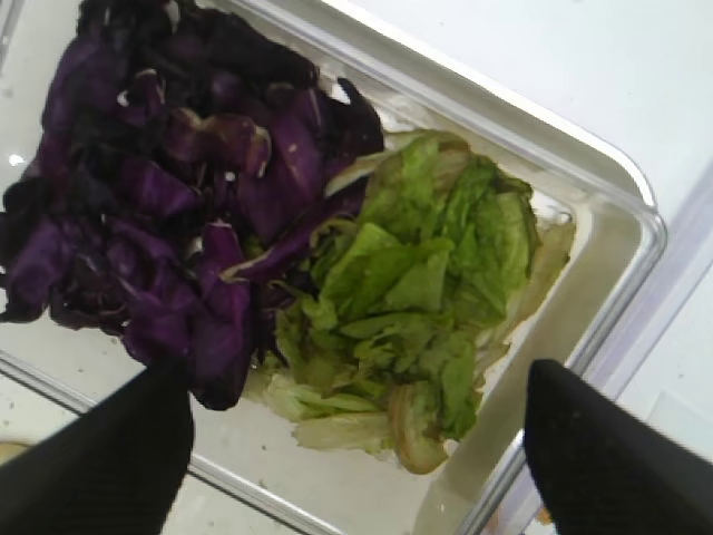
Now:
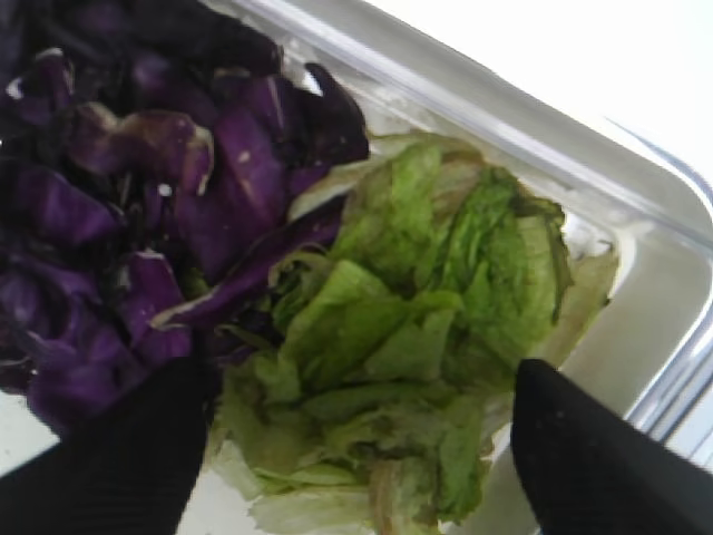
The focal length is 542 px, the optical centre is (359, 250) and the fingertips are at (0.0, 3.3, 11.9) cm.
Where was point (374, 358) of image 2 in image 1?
[392, 291]
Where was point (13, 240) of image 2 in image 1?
[120, 212]
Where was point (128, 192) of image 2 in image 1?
[203, 177]
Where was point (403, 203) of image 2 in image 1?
[411, 180]
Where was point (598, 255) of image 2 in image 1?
[560, 224]
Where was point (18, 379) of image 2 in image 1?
[114, 325]
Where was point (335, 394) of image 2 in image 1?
[363, 321]
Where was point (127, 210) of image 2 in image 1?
[202, 191]
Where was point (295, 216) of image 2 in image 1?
[330, 194]
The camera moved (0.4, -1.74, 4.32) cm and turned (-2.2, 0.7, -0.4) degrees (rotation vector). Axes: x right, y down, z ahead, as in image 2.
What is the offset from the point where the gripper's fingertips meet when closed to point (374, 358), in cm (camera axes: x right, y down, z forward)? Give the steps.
In image 1: (392, 291)
Lens distortion: small
Without the rotation = (392, 291) rotated by (2.2, -0.7, 0.4) degrees = (385, 270)
Shift in y = 270 - 358 = -88 px
Pixels from centre = 270 - 250 = 20 px
Depth = (focal length * move down - pixels from centre * move ahead) / shift = (542 * (-1.74) - 20 * 4.32) / (-88) = (-943.08 - 86.4) / (-88) = -1029.48 / (-88) = 11.7 cm
Right of the camera = (x - centre x) * depth / focal length = (374 - 359) * 11.7 / 542 = 0.3 cm
Down from the camera = (y - centre y) * depth / focal length = (358 - 250) * 11.7 / 542 = 2.3 cm
Offset = (right, down, depth) - fingertips = (0.3, 2.3, 11.7) - (0.0, 3.3, 11.9) = (0.3, -1.0, -0.2) cm
Is that point where the fingertips would close? maybe
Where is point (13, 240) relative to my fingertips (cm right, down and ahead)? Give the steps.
In image 1: (120, 212)
Lens distortion: small
Without the rotation = (120, 212) rotated by (2.2, -0.7, 0.4) degrees = (112, 189)
Shift in x = 112 - 13 = 99 px
Pixels from centre = 112 - 359 = -247 px
Depth = (focal length * move right - pixels from centre * move ahead) / shift = (542 * 0.4 - (-247) * 4.32) / 99 = (216.8 - (-1067.04)) / 99 = 1283.84 / 99 = 13.0 cm
Right of the camera = (x - centre x) * depth / focal length = (13 - 359) * 13.0 / 542 = -8.3 cm
Down from the camera = (y - centre y) * depth / focal length = (240 - 250) * 13.0 / 542 = -0.2 cm
Offset = (right, down, depth) - fingertips = (-8.3, -0.2, 13.0) - (0.0, 3.3, 11.9) = (-8.3, -3.5, 1.1) cm
Is that point where the fingertips would close? no
